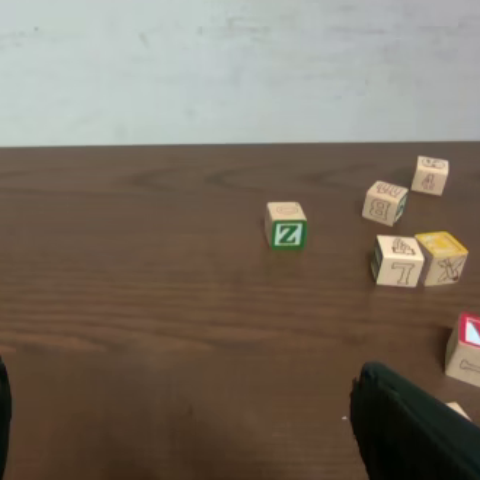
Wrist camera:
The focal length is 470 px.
Q1. please estimate depth for the yellow cube near <441, 259>
[cm]
A1. approximately 35.7 cm

Q2. sideways offset the yellow cube near <441, 259> vs gripper
[cm]
A2. right 19.7 cm

